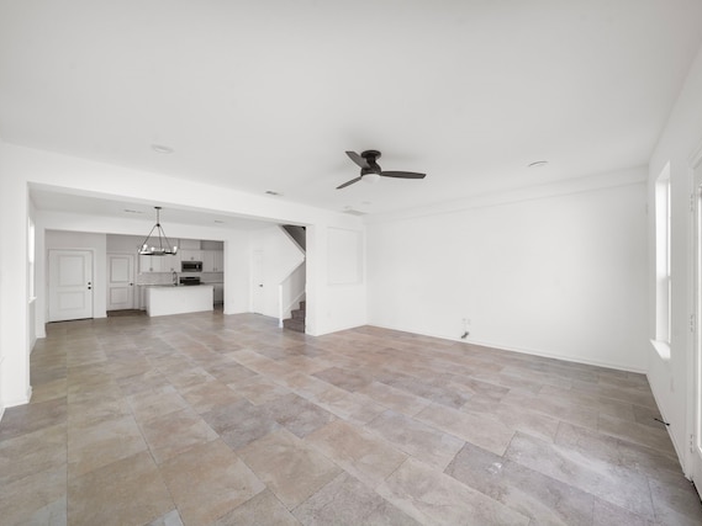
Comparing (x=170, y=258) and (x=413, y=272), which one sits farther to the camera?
(x=170, y=258)

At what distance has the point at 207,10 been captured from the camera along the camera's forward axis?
4.83 feet

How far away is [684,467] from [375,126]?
3502mm

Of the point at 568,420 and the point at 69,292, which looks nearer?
the point at 568,420

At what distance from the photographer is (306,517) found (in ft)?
5.66

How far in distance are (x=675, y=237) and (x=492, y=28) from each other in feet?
7.38

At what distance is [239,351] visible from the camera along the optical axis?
517cm

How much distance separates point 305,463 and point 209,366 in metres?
2.80

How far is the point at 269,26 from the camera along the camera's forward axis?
5.17 feet

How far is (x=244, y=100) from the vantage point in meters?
2.30

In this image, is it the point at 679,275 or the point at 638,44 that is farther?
the point at 679,275

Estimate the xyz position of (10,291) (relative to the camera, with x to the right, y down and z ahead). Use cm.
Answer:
(-357, 30, 312)

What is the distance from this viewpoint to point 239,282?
31.8 ft

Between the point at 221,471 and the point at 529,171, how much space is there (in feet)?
15.6

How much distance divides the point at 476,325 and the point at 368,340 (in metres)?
2.08

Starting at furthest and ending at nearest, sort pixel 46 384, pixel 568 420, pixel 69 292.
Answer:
pixel 69 292, pixel 46 384, pixel 568 420

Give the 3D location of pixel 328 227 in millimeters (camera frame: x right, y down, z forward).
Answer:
(-495, -809, 6672)

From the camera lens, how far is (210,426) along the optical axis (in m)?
2.72

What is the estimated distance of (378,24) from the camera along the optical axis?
156 cm

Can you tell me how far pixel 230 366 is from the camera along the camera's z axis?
4.38m

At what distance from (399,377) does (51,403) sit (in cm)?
395

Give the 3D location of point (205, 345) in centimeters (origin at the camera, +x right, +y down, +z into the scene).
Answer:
(-275, 156, 559)

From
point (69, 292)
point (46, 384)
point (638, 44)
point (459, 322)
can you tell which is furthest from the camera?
point (69, 292)
